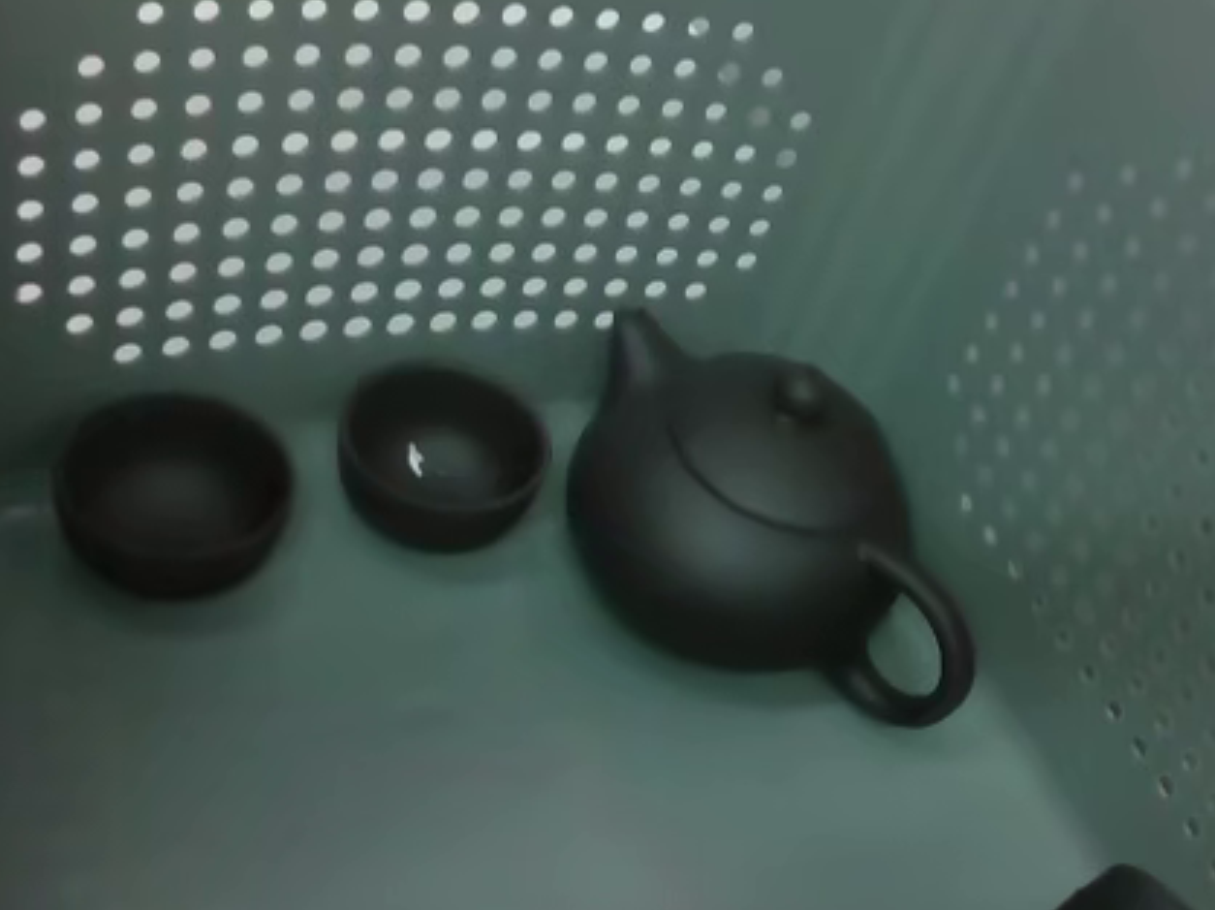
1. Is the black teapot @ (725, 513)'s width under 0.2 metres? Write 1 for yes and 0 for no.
1
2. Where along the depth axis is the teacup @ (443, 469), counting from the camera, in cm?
40.1 centimetres.
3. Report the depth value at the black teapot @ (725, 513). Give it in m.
0.384 metres.
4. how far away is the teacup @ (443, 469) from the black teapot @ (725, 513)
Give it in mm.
67 millimetres.
